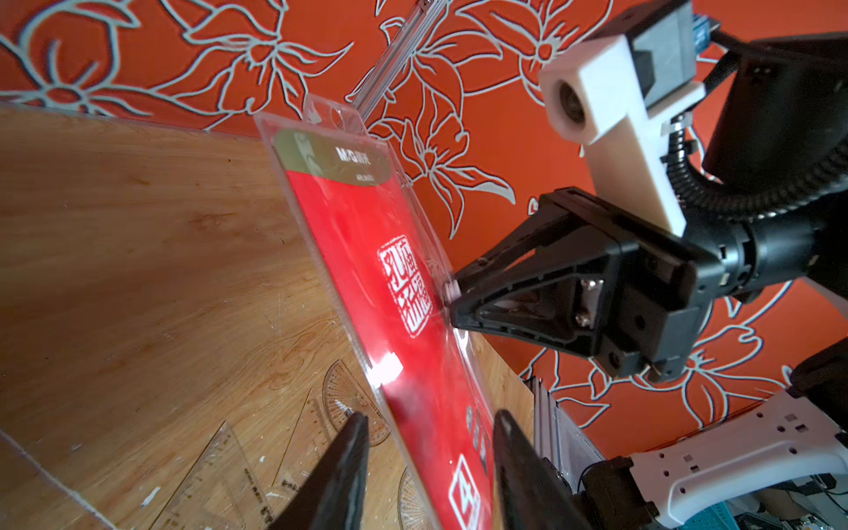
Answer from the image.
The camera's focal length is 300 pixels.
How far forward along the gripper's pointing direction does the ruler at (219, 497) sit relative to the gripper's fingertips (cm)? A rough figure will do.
approx. 5 centimeters
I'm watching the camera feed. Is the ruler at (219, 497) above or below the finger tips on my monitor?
below
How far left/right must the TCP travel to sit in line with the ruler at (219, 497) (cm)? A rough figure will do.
15 centimeters left
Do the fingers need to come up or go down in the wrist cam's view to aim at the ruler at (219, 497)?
down
